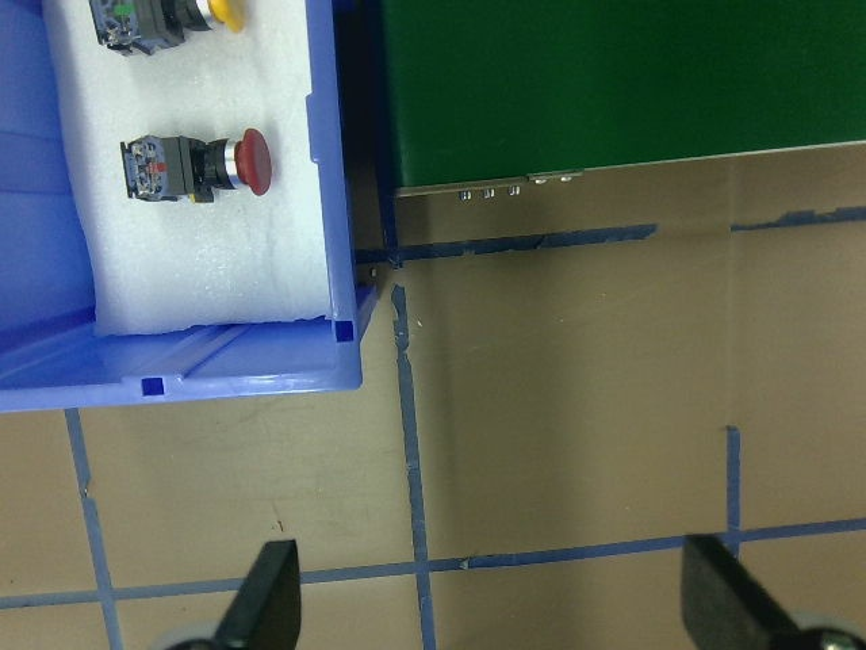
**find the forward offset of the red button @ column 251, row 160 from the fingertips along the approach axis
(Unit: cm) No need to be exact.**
22

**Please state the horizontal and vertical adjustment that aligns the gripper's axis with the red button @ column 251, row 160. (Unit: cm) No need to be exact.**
left by 12, then up by 13

